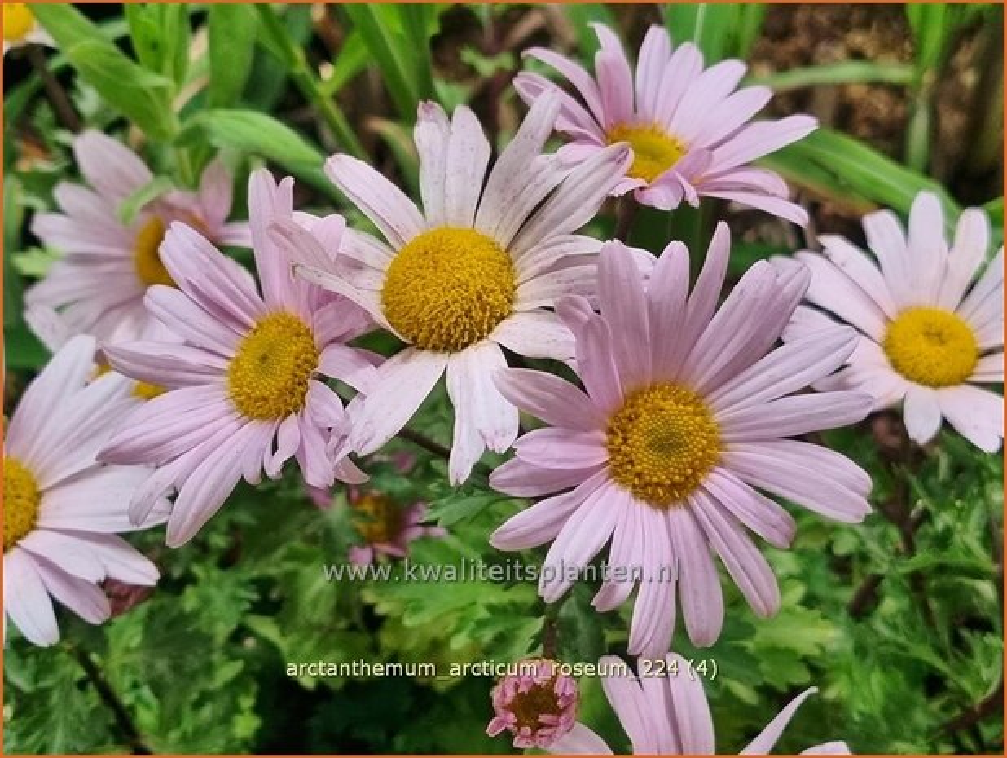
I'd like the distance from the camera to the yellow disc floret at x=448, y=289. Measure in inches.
about 7.3 inches
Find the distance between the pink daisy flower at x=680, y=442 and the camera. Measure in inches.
about 7.4 inches
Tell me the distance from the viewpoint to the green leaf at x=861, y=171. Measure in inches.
about 11.5 inches
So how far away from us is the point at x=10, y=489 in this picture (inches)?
about 8.6 inches
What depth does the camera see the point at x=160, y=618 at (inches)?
about 9.5 inches
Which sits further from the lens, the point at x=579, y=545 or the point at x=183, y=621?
the point at x=183, y=621
